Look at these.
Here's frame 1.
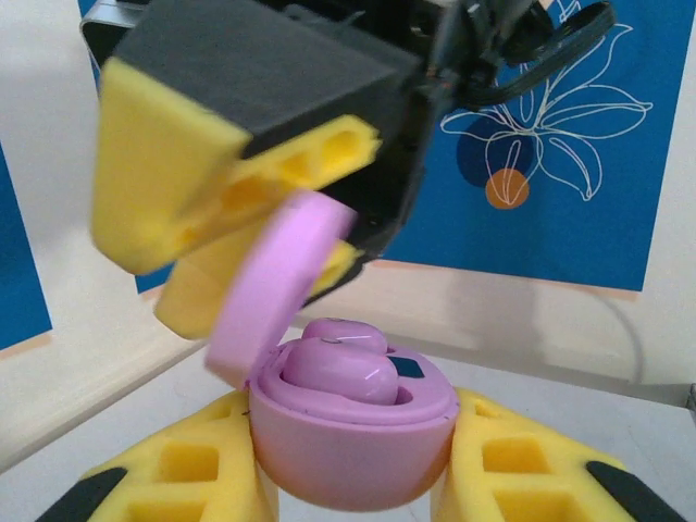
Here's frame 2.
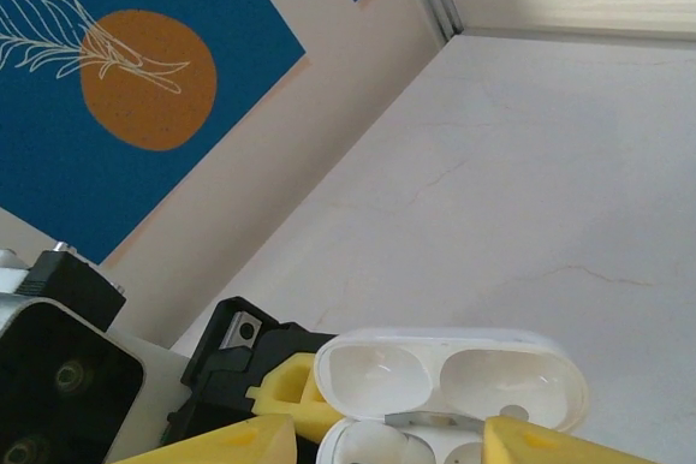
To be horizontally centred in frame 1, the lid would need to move right.
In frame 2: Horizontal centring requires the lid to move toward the left.
